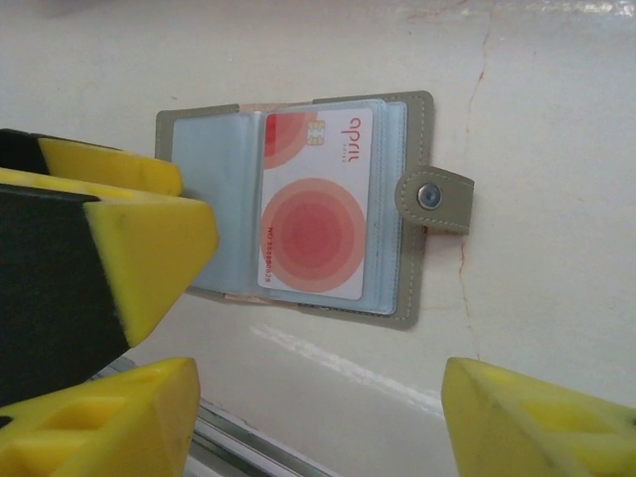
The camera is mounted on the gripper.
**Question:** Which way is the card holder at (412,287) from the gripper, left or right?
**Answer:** right

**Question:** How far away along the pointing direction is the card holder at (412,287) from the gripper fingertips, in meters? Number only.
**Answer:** 0.074

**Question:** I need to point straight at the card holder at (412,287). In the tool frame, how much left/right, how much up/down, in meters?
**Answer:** right 0.040, down 0.023

